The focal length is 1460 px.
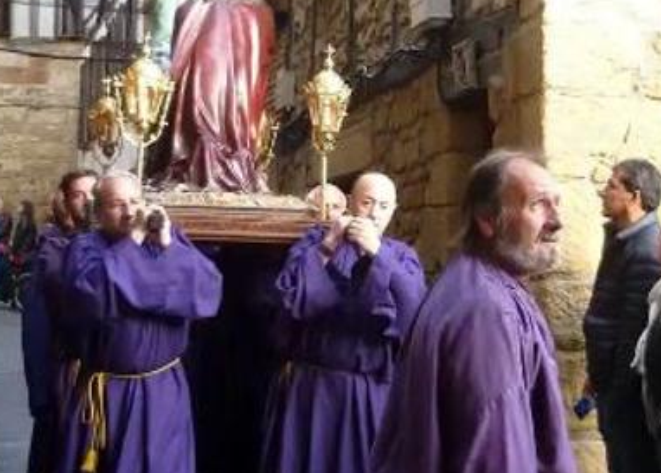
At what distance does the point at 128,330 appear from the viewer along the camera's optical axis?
5.00 m

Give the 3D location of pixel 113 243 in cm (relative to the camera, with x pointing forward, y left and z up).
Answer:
(509, 75, -2)

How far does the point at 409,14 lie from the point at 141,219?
3.43 meters

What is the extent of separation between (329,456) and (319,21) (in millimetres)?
5790

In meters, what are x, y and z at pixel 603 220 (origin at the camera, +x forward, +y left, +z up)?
(6.11, -1.15, 0.07)

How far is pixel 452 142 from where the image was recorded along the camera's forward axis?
24.7 ft

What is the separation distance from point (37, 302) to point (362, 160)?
360 cm

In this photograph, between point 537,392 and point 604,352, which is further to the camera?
point 604,352

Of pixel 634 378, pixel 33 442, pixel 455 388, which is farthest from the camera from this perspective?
pixel 33 442

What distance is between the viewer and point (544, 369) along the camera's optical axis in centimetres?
301

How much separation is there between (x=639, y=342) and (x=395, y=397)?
206cm

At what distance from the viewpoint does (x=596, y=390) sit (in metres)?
5.28

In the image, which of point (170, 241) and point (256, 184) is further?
point (256, 184)

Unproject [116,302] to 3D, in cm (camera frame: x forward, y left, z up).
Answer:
(496, 72, -22)

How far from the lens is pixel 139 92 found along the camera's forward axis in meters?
6.17

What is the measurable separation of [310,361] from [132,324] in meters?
0.75

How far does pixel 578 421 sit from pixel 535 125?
125 cm

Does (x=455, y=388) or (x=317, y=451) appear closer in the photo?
(x=455, y=388)

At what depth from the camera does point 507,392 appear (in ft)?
9.38

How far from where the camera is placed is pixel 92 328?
5.02 m

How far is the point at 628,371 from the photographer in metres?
5.04

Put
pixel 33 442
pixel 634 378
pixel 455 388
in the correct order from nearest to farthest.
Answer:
1. pixel 455 388
2. pixel 634 378
3. pixel 33 442

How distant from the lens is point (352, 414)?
5.37 meters
